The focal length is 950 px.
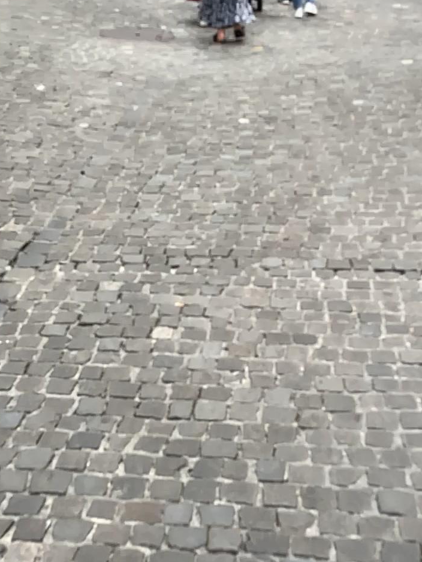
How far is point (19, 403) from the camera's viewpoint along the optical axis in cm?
289

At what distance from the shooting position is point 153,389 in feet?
9.73

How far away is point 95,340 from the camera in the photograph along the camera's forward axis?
329cm

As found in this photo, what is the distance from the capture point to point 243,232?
4244 millimetres

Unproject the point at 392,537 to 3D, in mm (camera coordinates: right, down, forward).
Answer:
(439, 623, 2279)

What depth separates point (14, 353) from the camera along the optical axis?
319 cm

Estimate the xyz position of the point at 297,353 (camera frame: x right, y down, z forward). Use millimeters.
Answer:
(293, 245, 3190)

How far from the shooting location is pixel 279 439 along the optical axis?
2.69 meters

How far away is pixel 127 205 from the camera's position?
4558 mm

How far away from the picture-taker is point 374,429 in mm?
2741

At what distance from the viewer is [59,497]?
2.44 m
